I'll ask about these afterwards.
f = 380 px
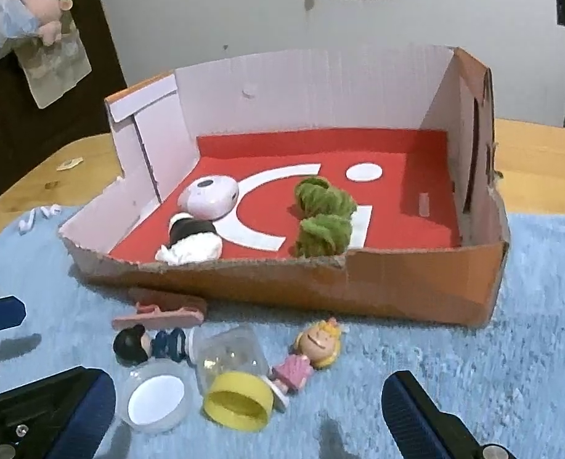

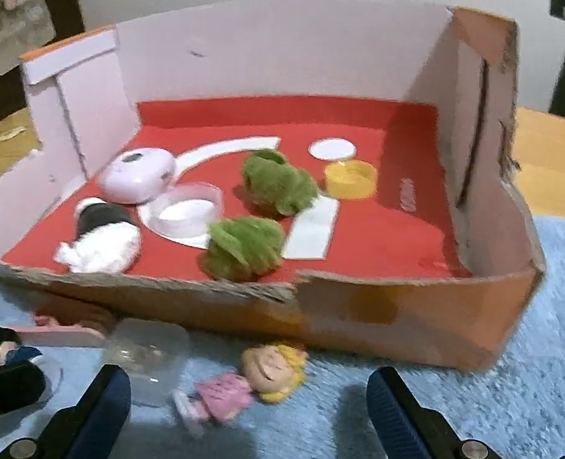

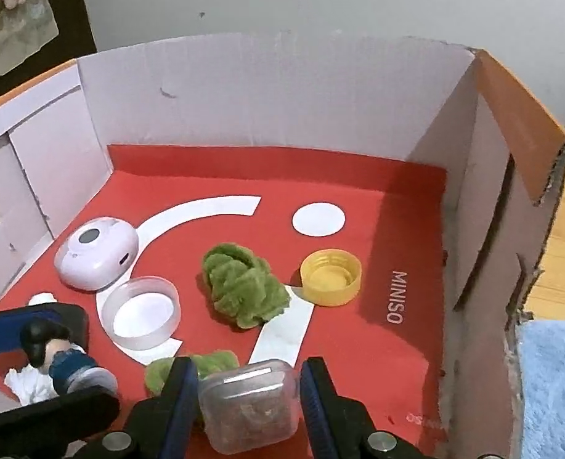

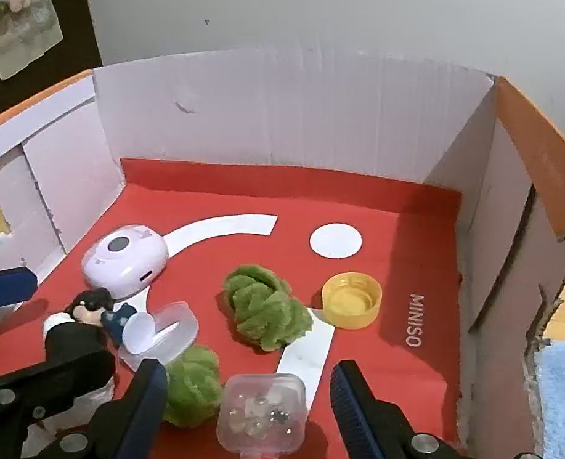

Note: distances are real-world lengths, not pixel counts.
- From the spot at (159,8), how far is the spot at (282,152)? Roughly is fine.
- 130 cm
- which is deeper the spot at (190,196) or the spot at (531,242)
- the spot at (190,196)
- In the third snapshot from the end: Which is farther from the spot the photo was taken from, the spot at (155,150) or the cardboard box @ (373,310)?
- the spot at (155,150)
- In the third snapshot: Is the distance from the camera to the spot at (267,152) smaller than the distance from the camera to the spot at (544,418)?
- no
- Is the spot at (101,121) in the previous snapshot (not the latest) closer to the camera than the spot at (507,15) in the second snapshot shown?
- yes
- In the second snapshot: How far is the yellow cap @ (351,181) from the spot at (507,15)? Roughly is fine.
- 120 cm
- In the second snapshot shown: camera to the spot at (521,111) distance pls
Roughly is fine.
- 37 cm
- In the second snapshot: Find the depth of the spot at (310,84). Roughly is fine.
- 28 cm
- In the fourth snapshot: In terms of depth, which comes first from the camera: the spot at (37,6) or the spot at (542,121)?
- the spot at (542,121)
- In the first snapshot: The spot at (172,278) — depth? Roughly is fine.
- 20 cm
